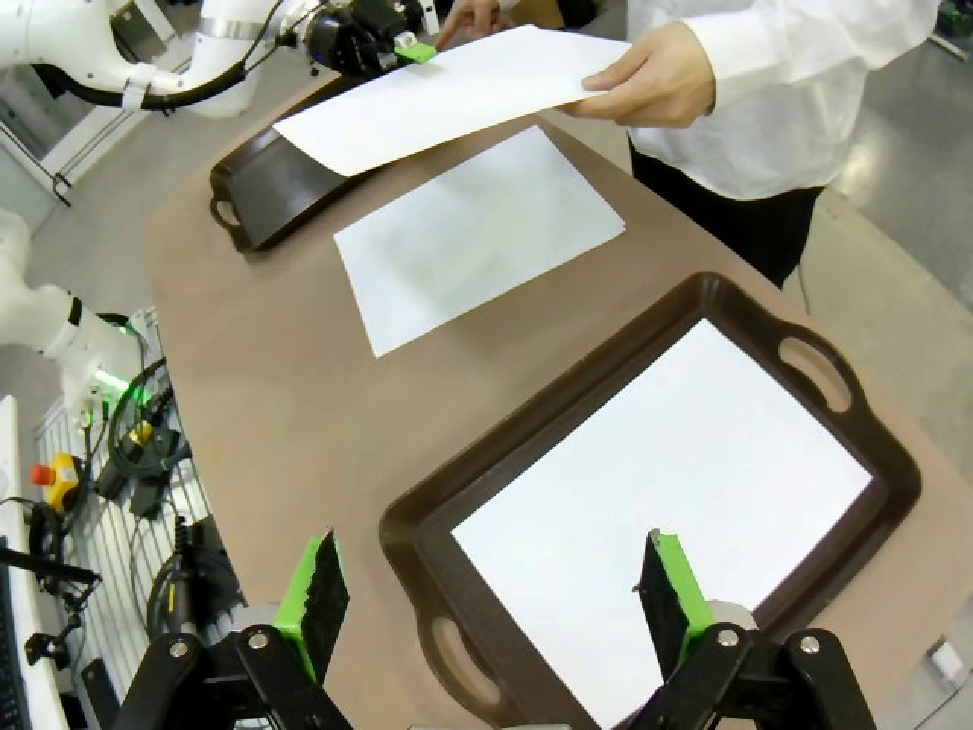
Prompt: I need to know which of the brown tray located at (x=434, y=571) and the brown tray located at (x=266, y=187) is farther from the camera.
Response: The brown tray located at (x=266, y=187)

